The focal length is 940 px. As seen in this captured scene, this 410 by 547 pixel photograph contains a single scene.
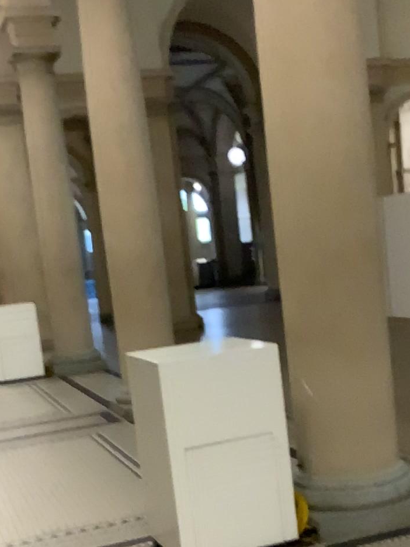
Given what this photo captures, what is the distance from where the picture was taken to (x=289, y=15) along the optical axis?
4581 mm

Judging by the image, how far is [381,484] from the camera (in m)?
4.67

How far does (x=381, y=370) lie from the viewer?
187 inches

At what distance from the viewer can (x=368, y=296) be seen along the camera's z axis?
4701mm

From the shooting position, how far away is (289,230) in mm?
4639

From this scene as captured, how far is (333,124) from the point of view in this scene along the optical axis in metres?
4.56

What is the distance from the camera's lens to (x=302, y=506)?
461 cm

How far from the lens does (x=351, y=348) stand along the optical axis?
464cm

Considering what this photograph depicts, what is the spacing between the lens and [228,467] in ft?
14.3
